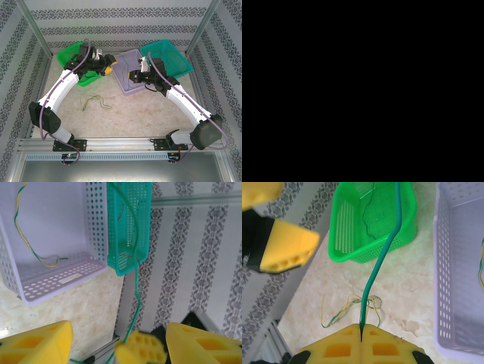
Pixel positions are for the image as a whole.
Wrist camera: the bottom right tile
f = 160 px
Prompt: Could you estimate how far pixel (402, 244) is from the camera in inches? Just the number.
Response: 16.3

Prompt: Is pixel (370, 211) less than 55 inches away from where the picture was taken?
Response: yes

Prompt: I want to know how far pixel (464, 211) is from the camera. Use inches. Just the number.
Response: 14.2

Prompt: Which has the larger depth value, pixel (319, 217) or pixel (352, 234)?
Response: pixel (319, 217)

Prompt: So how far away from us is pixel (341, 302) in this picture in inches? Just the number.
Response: 19.5

